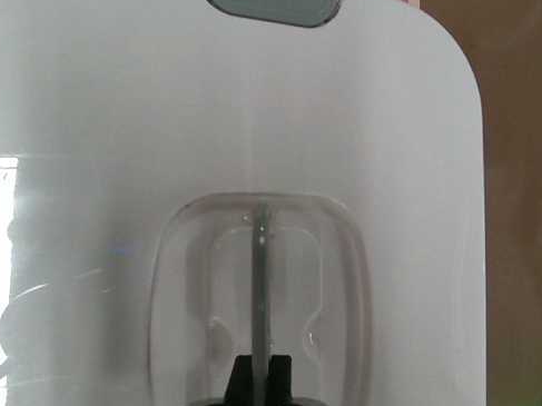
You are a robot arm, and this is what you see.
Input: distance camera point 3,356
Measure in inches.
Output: 6.6 inches.
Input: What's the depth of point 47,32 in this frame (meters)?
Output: 0.183 meters.
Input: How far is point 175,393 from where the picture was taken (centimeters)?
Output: 18.8 centimeters.
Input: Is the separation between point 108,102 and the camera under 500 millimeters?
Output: Yes.
